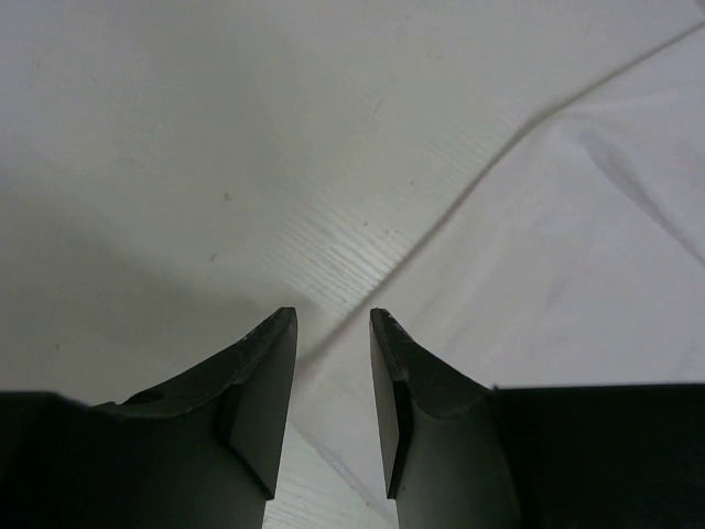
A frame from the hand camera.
> would 5 cm of forward travel leave the gripper short of the white garment located at (x=584, y=254)
(Y/N)
Y
> Is the target, the white garment located at (x=584, y=254), left or right of where the fingers are? Tell me briefly.
Going by the photo, right.
